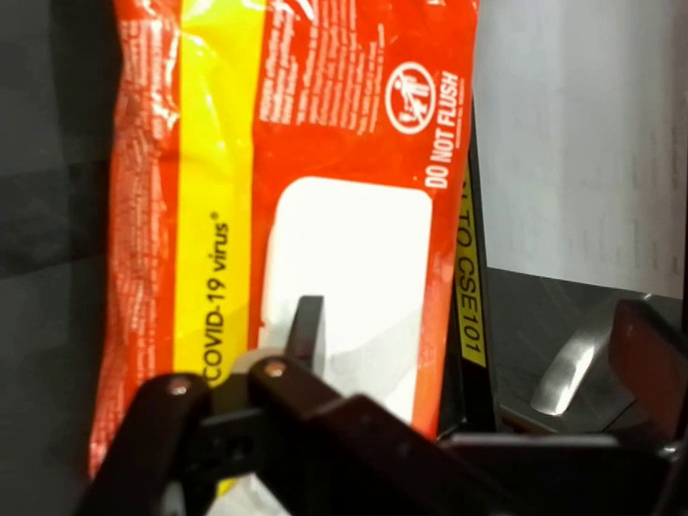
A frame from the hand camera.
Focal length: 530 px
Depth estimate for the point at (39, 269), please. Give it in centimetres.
17.7 cm
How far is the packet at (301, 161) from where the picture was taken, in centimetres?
16.6 cm
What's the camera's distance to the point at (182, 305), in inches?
6.3 in
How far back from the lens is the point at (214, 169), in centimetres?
15.4 cm
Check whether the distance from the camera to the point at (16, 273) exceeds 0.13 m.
Yes
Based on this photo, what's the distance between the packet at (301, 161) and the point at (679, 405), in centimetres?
12.3 cm
